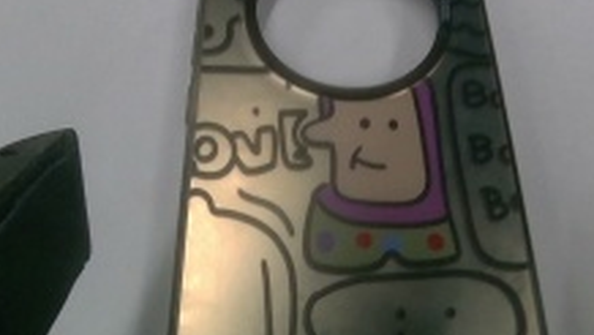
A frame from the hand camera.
depth of the spot at (x=235, y=290)
126mm.
What's the distance from my viewpoint to the tag at (x=358, y=238)?
132mm.
i need the depth for the spot at (x=36, y=167)
78mm.
For this image, determine the depth of the spot at (x=262, y=9).
172mm.
How far into the scene is the spot at (x=393, y=148), counting from the camera?
141mm.
